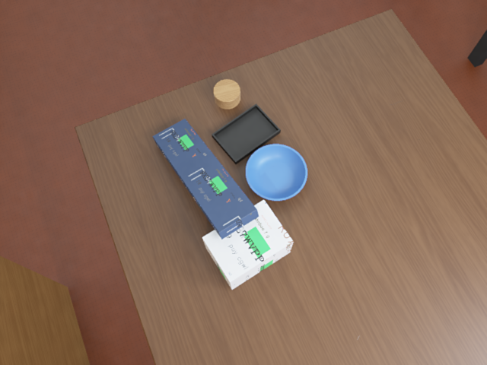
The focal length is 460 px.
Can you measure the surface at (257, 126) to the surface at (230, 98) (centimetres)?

7

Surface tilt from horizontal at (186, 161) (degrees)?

17

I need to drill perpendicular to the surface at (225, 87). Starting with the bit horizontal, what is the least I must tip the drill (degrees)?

90

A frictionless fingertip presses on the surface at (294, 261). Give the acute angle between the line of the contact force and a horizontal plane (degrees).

90

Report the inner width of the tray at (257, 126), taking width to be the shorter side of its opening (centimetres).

6

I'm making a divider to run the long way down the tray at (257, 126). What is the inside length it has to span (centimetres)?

9

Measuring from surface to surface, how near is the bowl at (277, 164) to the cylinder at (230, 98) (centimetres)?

10

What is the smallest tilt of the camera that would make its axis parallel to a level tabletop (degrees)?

68

